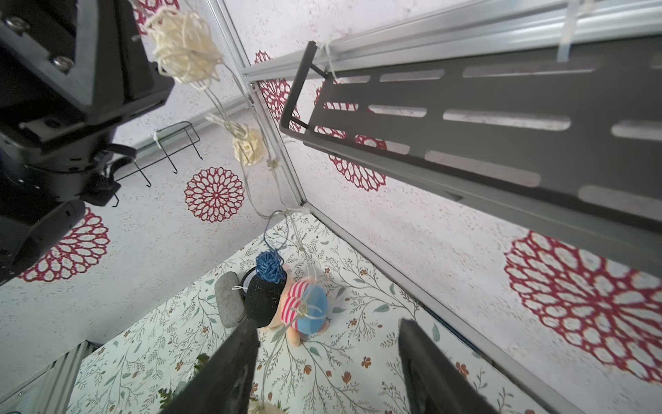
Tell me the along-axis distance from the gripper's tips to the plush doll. 27.0 cm or so.
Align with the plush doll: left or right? Should be left.
